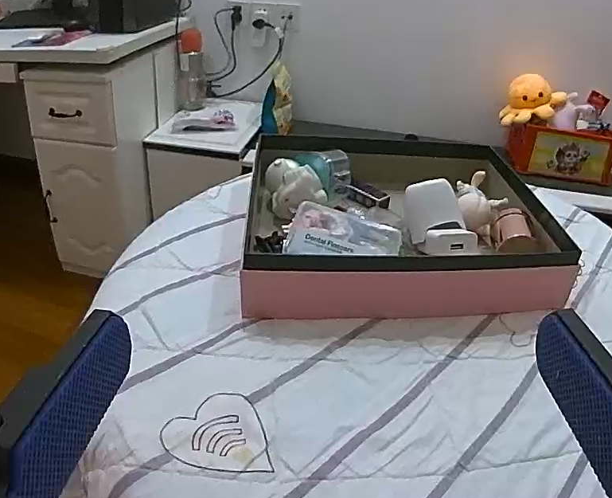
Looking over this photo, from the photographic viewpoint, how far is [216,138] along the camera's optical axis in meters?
1.366

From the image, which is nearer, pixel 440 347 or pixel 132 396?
pixel 132 396

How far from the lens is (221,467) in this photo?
0.267 m

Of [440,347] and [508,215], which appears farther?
[508,215]

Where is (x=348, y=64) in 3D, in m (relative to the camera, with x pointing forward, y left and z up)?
(1.492, -0.134, 0.587)

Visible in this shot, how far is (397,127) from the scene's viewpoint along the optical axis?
1.572m

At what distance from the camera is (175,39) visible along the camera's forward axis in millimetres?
1406

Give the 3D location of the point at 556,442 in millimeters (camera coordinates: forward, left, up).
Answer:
(279, -162, -136)

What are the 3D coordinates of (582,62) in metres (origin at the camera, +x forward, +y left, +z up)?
(1.332, -0.905, 0.580)

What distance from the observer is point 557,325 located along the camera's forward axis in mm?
100

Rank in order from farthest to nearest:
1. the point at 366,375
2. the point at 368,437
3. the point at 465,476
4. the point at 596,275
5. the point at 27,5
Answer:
the point at 27,5, the point at 596,275, the point at 366,375, the point at 368,437, the point at 465,476

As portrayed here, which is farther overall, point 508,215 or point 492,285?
point 508,215

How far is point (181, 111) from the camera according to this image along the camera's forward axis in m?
1.501

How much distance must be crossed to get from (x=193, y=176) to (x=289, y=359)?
1.117 metres

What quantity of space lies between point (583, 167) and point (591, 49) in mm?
403

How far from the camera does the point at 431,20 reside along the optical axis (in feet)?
4.477

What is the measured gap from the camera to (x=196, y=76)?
1487 mm

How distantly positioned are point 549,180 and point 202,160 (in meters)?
1.023

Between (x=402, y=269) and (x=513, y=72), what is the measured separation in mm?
1327

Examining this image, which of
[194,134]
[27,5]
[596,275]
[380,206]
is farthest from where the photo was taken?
[27,5]

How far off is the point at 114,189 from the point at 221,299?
101.8 cm

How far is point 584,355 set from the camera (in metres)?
0.088

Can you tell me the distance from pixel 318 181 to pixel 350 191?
5.2cm
